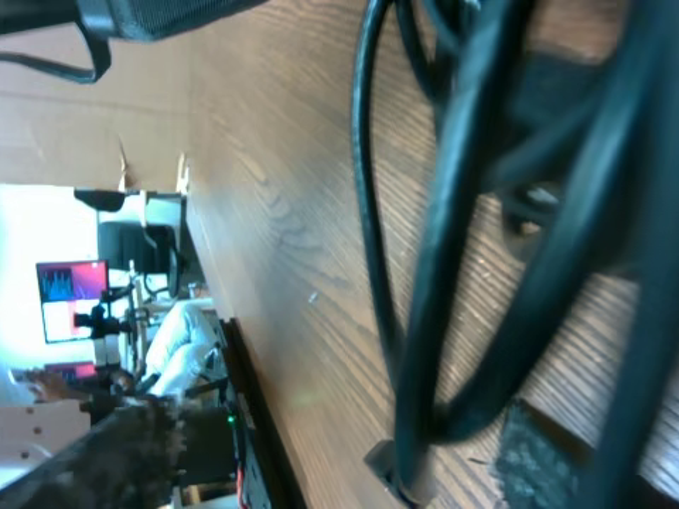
What's the depth to the surface at (105, 446)?
7.0 centimetres
what is distance of the surface at (144, 422) to the camera
8.0 centimetres
what's the real distance the surface at (120, 149) to the surface at (150, 101)
10.0 centimetres
Is the surface at (410, 99) more distant from the camera than 39 centimetres?
Nope
How much distance lies between the surface at (258, 423) and the surface at (105, 446), point to point?
38.1 centimetres
What distance separates the surface at (310, 215) from the camera?
34.0 centimetres
